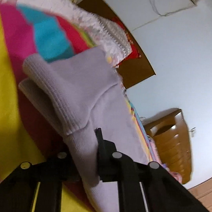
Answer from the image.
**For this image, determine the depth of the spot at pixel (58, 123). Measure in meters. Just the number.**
0.078

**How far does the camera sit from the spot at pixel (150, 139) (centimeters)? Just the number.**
141.6

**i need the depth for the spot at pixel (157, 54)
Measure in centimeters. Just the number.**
136.1

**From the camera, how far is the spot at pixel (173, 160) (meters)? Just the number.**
1.618

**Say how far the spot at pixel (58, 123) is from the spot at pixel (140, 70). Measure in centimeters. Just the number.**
152.6

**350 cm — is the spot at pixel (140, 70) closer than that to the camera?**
yes

